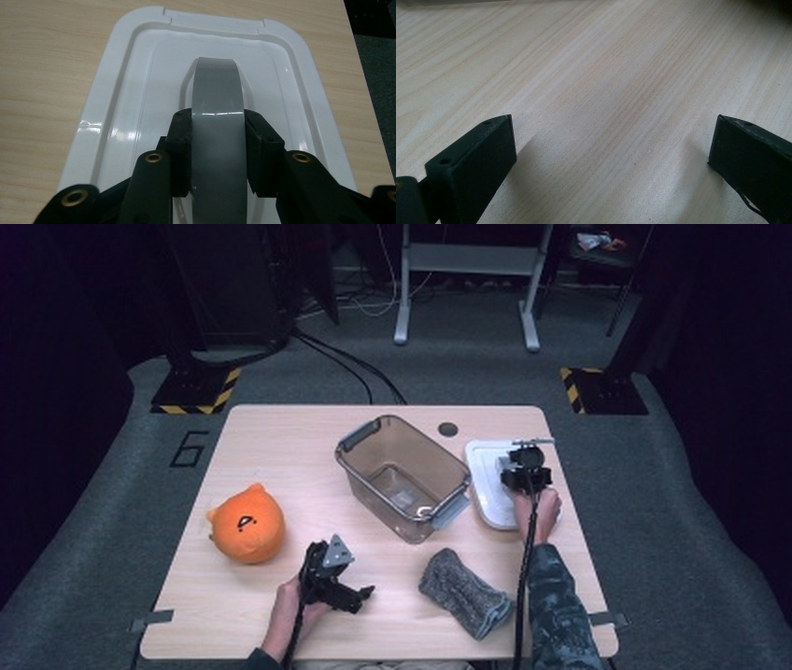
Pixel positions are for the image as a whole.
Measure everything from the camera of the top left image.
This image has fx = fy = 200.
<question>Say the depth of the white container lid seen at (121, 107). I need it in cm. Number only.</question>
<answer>16.0</answer>
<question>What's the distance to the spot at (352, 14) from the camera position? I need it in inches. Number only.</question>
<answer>45.0</answer>
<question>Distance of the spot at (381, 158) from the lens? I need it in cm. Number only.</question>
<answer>15.0</answer>
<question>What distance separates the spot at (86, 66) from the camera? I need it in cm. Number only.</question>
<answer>17.5</answer>
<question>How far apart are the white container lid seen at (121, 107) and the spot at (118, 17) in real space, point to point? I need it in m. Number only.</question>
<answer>0.101</answer>
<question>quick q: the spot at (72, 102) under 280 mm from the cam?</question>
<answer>yes</answer>
